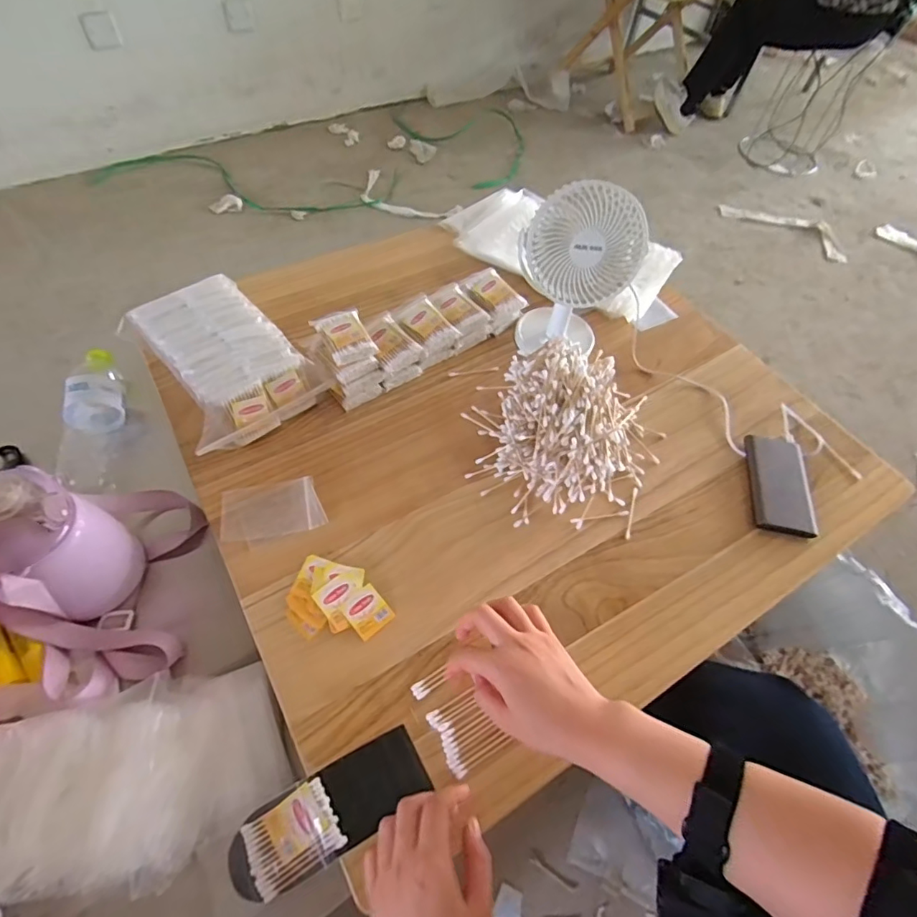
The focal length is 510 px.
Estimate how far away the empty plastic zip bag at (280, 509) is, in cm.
55.9
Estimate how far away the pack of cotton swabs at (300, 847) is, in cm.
40.9
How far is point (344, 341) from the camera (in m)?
0.63
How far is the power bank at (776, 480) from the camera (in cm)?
62.6
